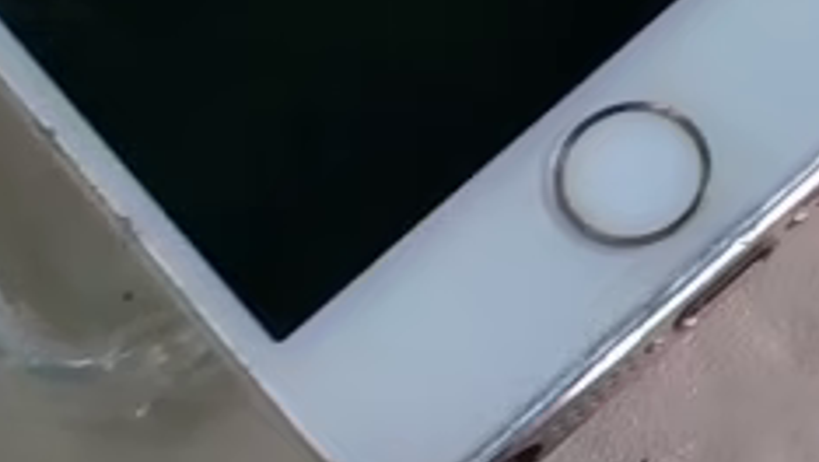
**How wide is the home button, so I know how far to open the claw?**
1.0 cm

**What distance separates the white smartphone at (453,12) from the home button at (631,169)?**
1.8 cm

